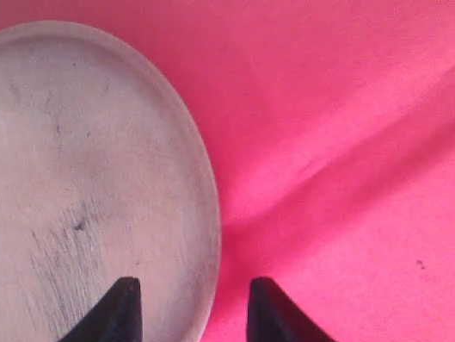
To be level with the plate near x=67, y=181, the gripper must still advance 5.4 centimeters.
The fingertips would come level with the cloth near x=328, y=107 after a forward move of 3.1 centimeters.
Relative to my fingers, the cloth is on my right.
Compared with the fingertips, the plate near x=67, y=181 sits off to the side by 4.9 centimeters to the left.
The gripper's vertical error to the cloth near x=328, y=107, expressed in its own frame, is 5.1 centimeters up.
